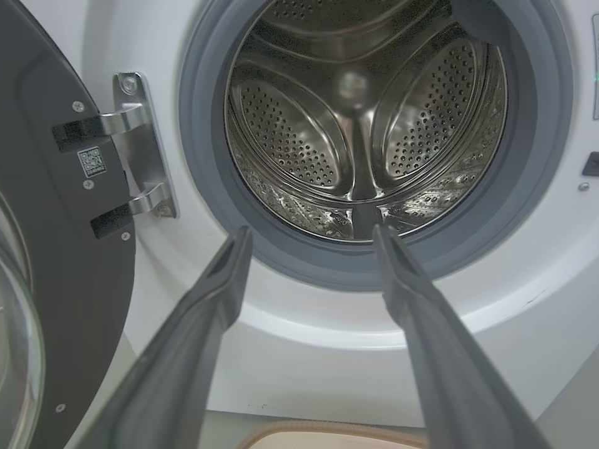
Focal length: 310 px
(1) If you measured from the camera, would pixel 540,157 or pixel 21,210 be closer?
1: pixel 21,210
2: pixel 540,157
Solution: 1
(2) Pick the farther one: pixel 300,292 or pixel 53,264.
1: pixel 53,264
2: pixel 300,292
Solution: 2
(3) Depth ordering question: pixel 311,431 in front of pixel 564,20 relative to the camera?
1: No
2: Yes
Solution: 1
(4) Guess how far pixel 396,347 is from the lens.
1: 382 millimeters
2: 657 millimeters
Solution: 1
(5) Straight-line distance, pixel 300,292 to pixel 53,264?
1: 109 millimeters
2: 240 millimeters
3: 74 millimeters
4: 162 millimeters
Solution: 2
